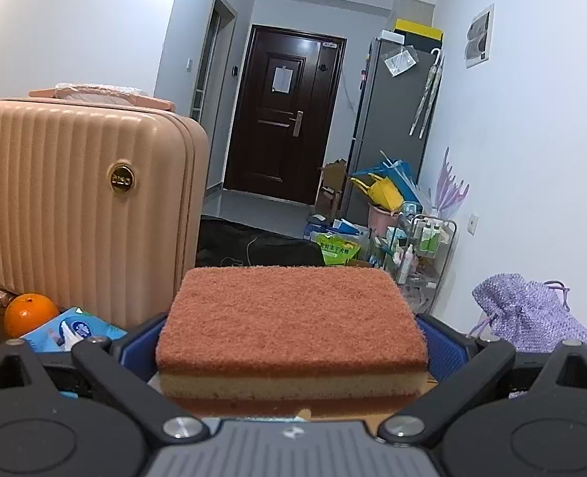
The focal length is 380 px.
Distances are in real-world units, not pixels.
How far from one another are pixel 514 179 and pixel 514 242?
0.878 ft

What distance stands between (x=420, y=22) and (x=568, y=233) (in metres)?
2.951

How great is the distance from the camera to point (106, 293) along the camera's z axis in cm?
35.1

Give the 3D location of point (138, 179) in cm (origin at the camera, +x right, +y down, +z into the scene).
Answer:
(-13.8, -5.2, 31.7)

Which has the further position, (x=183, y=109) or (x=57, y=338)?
(x=183, y=109)

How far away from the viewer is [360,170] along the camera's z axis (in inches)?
111.42

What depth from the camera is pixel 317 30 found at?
13.393ft

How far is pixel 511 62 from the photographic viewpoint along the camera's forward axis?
1400mm

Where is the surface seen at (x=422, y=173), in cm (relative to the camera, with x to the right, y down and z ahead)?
(96.5, -48.4, 269.7)

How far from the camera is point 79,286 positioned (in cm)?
35.1

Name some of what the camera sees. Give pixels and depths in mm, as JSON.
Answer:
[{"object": "ribbed peach-pink suitcase", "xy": [79, 215], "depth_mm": 329}, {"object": "orange fruit", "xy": [30, 314], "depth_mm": 295}]

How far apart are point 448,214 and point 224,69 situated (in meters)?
2.836

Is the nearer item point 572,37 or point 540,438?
point 540,438

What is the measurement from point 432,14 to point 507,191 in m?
2.523

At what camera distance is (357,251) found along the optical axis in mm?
2597

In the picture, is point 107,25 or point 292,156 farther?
point 292,156

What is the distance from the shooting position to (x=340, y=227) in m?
2.815

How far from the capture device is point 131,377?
78mm
